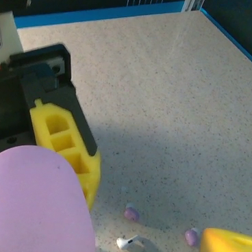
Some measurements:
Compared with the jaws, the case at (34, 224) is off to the left.
